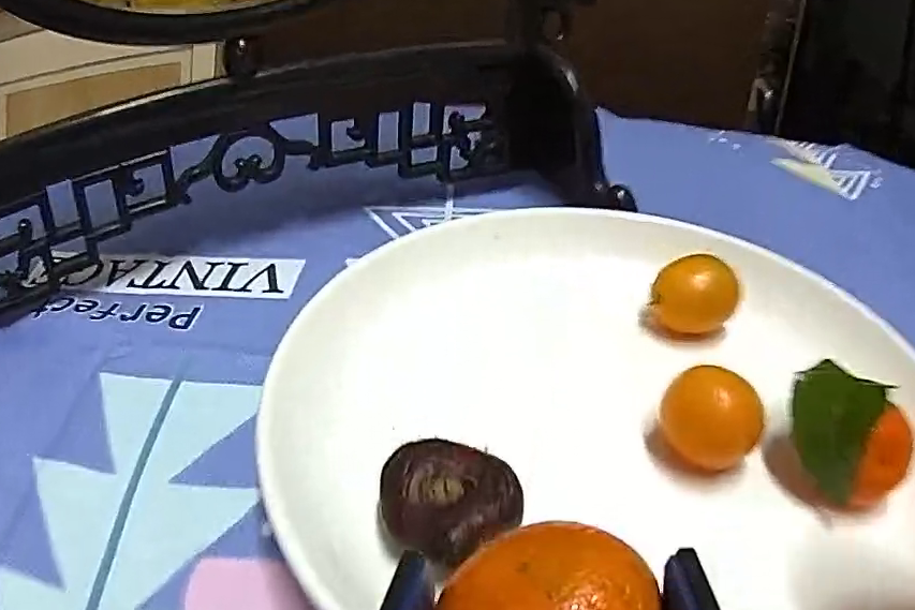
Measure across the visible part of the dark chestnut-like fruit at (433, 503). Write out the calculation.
Actual size: about 3.9 cm
Edges: (385, 538), (497, 458)
Size in the image = sqrt((497 - 385)^2 + (538 - 458)^2) = 138 px
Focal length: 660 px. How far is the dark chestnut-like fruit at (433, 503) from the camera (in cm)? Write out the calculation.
Depth = focal length * actual size / size in the image = 660 * 3.9 / 138 = 18.7 cm
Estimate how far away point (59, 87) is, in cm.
80.8
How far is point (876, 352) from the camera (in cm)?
26.4
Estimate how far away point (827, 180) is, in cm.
47.7
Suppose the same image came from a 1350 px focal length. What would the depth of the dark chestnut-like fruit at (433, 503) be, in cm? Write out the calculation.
Depth = focal length * actual size / size in the image = 1350 * 3.9 / 138 = 38.2 cm
